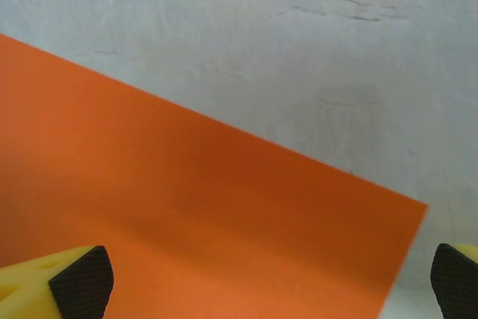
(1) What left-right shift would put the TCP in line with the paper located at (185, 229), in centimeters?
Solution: 3.0 centimeters left.
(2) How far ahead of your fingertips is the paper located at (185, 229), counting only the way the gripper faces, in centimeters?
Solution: Approximately 2.3 centimeters.
